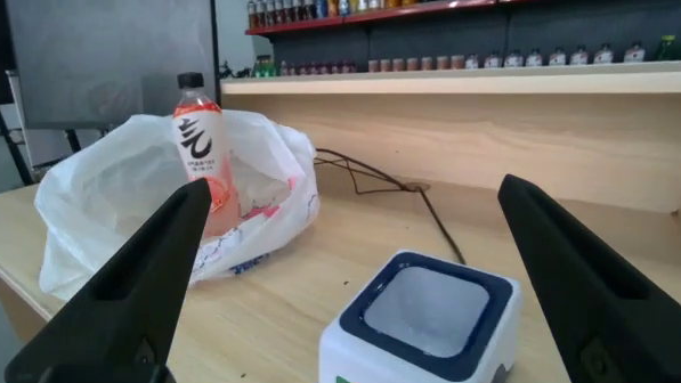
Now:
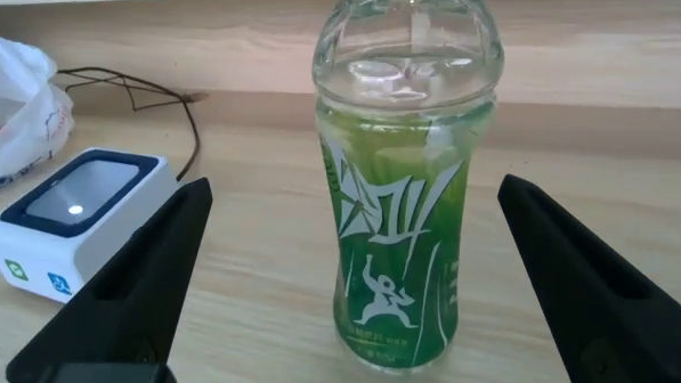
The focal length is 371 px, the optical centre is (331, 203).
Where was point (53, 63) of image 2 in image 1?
[313, 147]
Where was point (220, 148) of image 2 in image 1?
[483, 254]
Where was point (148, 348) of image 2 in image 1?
on the gripper
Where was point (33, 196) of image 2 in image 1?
[366, 300]
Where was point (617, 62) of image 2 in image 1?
out of view
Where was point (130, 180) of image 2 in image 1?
[486, 305]
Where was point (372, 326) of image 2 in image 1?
out of view
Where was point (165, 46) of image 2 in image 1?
[393, 135]
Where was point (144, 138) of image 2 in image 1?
[383, 227]
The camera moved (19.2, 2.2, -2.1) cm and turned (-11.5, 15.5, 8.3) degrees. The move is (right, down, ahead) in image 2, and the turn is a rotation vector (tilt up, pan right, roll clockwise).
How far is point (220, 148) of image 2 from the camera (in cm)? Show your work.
Match in image 1: (483, 254)
Lens distortion: small
Corrected for the turn = (483, 254) rotated by (11.5, -15.5, -8.3) degrees = (375, 164)
Shift in x = 375 - 220 = 155 px
Pixels from centre = 375 - 331 = 44 px
Depth = (focal length · move right - pixels from centre · move ahead) / shift = (371 · 19.2 - 44 · (-2.1)) / 155 = (7123.2 - (-92.4)) / 155 = 7215.6 / 155 = 46.6 cm
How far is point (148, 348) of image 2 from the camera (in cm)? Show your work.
Match in image 1: it moves with the camera, so can't triangulate
Estimated depth ≈ 7.7 cm
